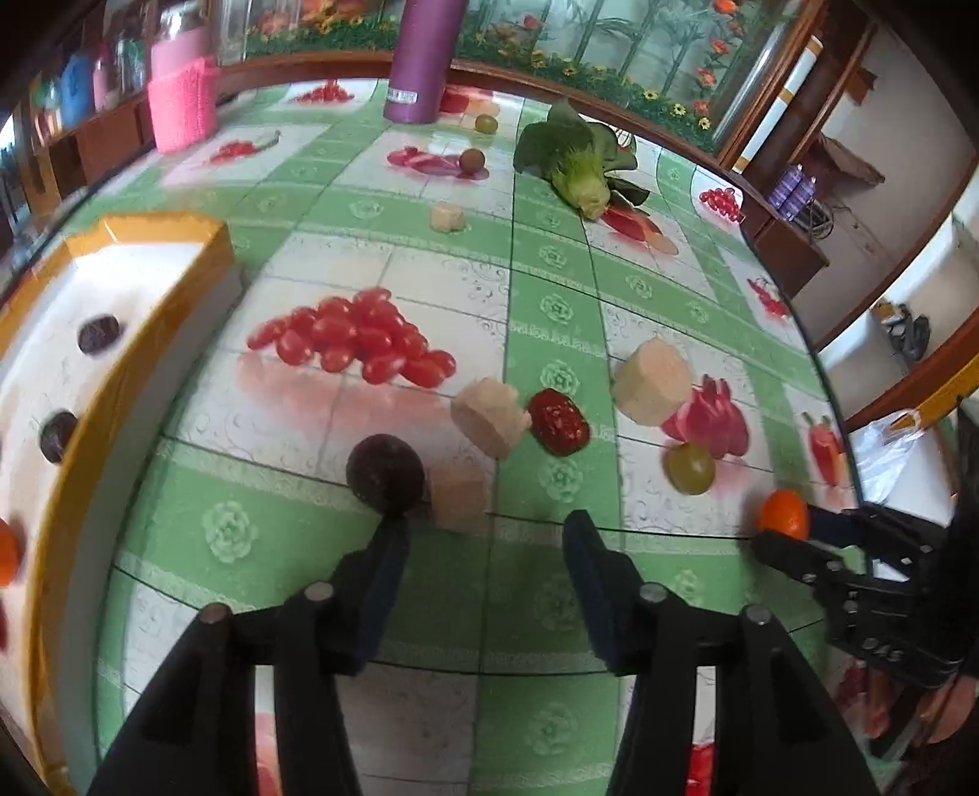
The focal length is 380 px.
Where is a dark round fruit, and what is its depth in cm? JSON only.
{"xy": [385, 474], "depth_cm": 11.3}
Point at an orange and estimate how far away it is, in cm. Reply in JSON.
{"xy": [783, 512], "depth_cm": 14.1}
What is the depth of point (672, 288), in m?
0.26
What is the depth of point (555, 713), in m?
0.11
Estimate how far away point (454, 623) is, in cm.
11.6
